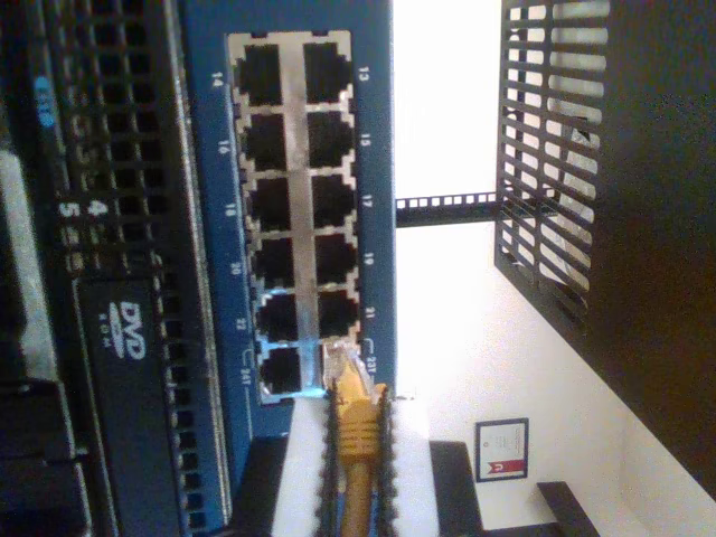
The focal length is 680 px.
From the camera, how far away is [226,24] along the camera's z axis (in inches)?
5.53

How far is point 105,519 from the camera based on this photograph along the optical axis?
0.161m

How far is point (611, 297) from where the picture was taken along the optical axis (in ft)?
1.233

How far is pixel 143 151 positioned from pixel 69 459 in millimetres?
72

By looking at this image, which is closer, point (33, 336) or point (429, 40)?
point (33, 336)

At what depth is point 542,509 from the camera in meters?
2.934

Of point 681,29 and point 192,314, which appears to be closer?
point 192,314

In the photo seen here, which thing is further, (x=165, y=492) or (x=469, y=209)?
(x=469, y=209)

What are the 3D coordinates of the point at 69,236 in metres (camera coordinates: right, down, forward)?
(-0.060, -0.006, 0.139)

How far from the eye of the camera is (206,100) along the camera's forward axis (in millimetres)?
144

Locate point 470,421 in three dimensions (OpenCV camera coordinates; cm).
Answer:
(42.7, 63.6, 279.4)

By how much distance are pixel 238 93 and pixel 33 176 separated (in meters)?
0.044

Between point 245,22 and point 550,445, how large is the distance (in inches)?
117.02

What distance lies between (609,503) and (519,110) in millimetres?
2914

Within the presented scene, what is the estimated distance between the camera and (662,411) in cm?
33.3

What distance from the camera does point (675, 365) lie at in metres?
0.320

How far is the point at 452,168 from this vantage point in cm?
170.5
